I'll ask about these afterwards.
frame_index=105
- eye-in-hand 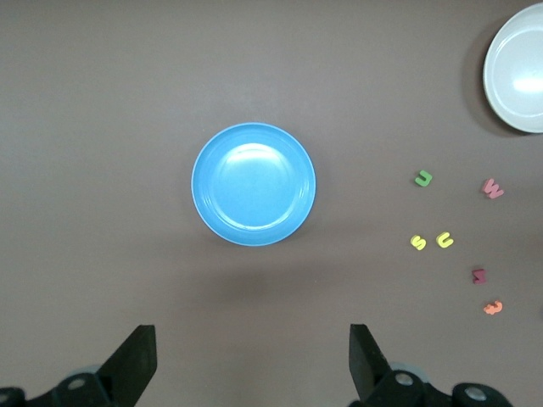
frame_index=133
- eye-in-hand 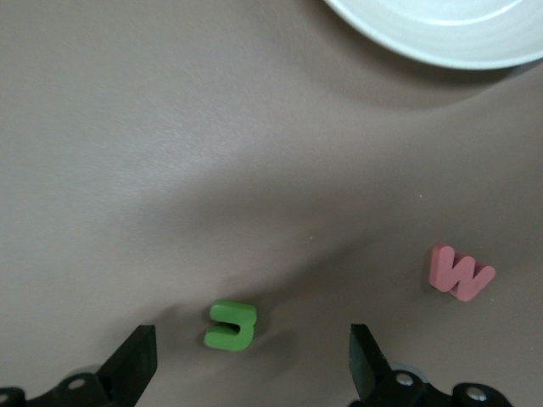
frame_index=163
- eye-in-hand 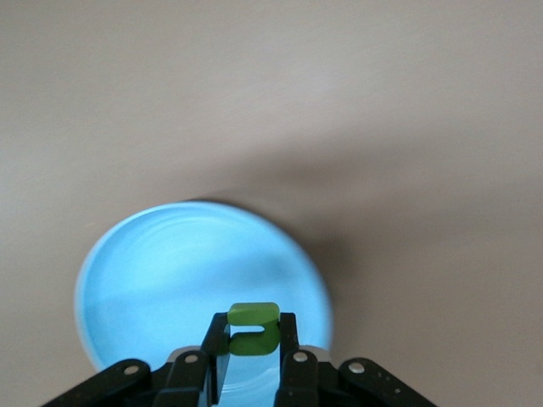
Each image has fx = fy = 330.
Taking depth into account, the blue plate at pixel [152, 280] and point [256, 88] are 17.1 cm apart.
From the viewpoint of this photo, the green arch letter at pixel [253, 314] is 15.0 cm away.
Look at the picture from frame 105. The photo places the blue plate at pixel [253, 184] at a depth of 54.1 cm.
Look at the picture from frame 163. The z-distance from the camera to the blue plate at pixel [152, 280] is 26.7 cm.
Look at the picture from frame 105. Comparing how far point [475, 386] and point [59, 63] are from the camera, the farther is point [59, 63].
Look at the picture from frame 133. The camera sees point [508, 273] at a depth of 18.8 cm.
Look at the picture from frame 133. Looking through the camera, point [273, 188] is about 17.0 cm away.
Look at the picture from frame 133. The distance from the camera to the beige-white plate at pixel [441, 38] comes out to 16.2 cm.
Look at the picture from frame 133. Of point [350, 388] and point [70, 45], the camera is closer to point [70, 45].
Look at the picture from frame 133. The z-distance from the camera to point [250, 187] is 16.9 cm.
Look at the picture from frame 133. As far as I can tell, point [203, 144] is 16.5 cm from the camera.
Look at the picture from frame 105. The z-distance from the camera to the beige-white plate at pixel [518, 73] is 53.8 cm.
